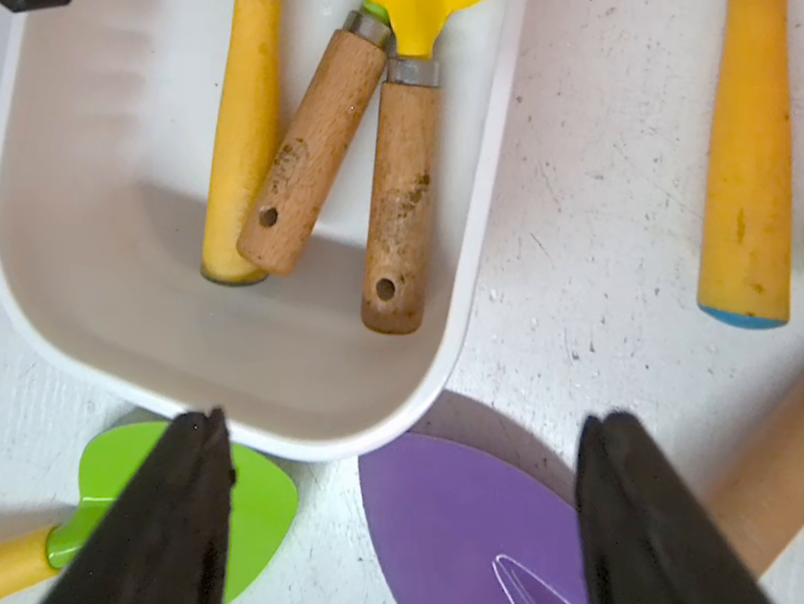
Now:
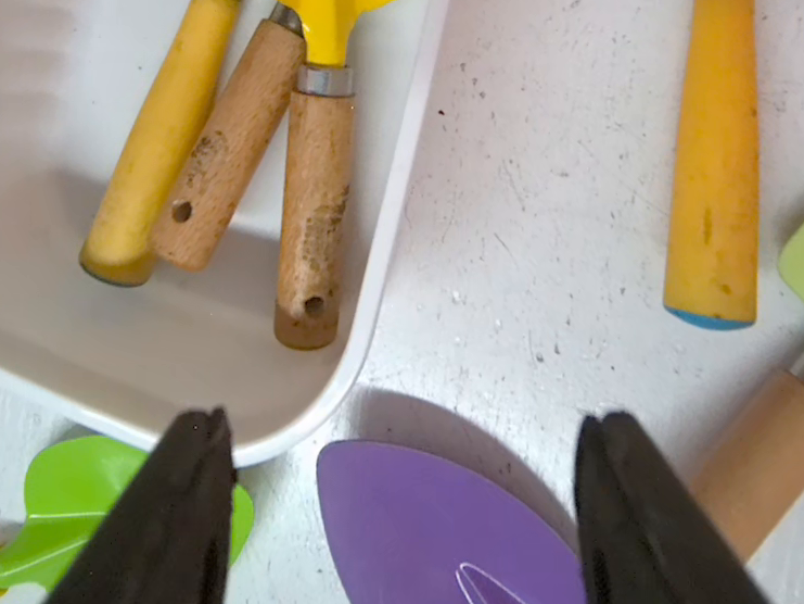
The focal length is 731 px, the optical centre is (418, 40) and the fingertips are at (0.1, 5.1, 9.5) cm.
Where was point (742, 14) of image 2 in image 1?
[775, 21]
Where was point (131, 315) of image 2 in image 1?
[222, 322]
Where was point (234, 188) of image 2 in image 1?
[317, 192]
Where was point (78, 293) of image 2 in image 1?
[169, 301]
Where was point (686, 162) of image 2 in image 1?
[719, 165]
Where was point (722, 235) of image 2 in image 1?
[755, 236]
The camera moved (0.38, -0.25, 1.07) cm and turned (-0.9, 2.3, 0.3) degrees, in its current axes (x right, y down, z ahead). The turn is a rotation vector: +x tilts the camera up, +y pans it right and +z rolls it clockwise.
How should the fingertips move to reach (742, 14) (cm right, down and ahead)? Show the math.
Match in image 1: (775, 21)
Lens distortion: small
Without the rotation = (775, 21) rotated by (0.9, -2.3, -0.3) degrees = (739, 8)
Shift in y = 8 − 14 = -6 px, too small to triangulate
Depth by eye ≈ 23.1 cm
Right of the camera = (x − centre x) × depth ÷ focal length = (742 − 418) × 23.1 ÷ 731 = 10.2 cm
Down from the camera = (y − centre y) × depth ÷ focal length = (14 − 40) × 23.1 ÷ 731 = -0.8 cm
From the fingertips = (right, down, depth) − fingertips = (10.2, -0.8, 23.1) − (0.1, 5.1, 9.5) = (10.1, -5.9, 13.6) cm
Is that point where the fingertips would close? no
